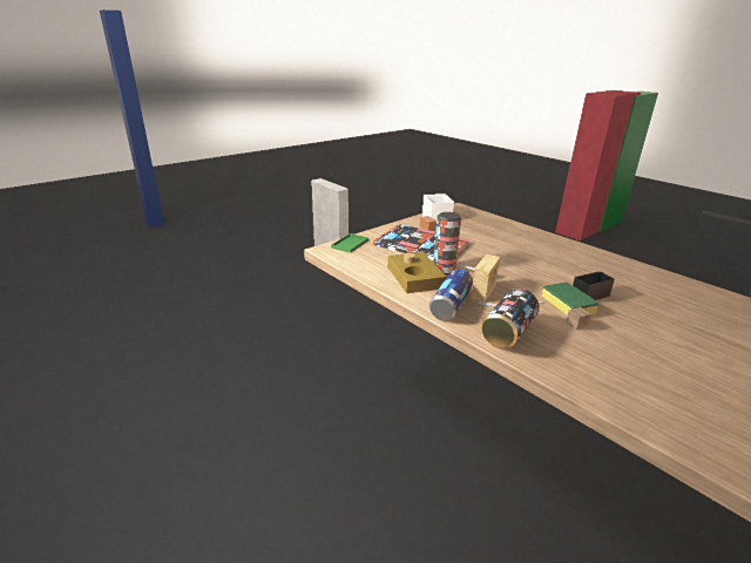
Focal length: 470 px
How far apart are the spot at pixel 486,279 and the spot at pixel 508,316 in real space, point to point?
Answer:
16 cm
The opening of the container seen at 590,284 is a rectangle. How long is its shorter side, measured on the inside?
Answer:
4 cm
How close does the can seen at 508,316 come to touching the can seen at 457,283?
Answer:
6 cm
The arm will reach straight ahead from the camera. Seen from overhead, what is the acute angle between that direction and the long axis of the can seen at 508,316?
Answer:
35 deg
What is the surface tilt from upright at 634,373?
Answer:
90 deg
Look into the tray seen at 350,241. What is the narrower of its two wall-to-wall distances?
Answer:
5 cm
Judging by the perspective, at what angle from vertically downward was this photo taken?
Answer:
62 deg
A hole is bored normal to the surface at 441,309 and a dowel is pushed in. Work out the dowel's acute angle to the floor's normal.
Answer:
90 deg
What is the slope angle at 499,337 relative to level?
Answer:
90 deg
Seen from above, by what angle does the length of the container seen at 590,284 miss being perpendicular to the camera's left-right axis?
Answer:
66 deg
